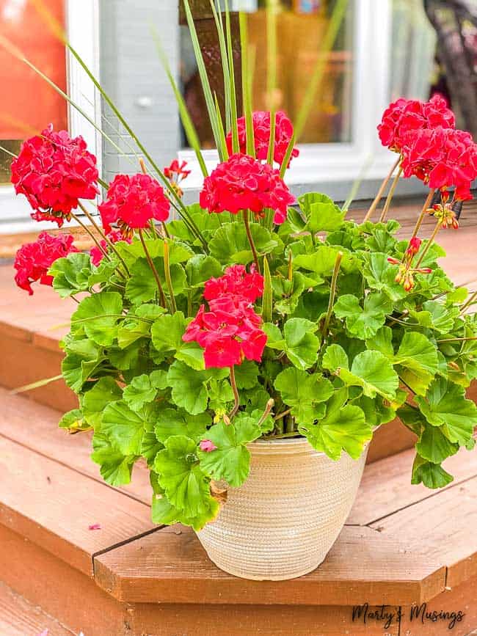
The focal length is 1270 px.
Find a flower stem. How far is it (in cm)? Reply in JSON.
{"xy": [332, 293], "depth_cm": 159.0}
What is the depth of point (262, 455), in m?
1.615
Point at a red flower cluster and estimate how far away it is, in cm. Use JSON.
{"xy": [229, 320], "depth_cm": 140.0}
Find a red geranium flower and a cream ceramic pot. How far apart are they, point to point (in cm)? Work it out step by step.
Red geranium flower: pixel (54, 174), depth ≈ 152.4 cm
Cream ceramic pot: pixel (282, 511), depth ≈ 165.2 cm
Gap in the image plane ≈ 50.6 cm
Depth gap = 165.2 - 152.4 = 12.8 cm
Distance = √(gap in the image plane² + depth gap²) = √(50.6² + 12.8²) = 52.2 cm
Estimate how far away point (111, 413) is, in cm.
159.6
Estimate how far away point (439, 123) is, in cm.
160.5
